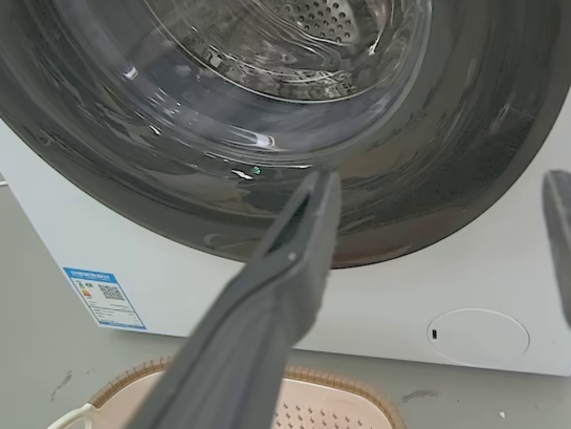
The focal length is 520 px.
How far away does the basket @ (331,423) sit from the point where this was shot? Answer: 0.543 m
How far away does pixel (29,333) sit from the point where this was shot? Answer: 0.882 m
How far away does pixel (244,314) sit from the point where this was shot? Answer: 0.088 m
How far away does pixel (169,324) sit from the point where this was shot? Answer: 0.754 m
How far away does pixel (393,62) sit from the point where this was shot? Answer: 0.401 m
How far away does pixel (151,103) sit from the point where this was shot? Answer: 0.503 m
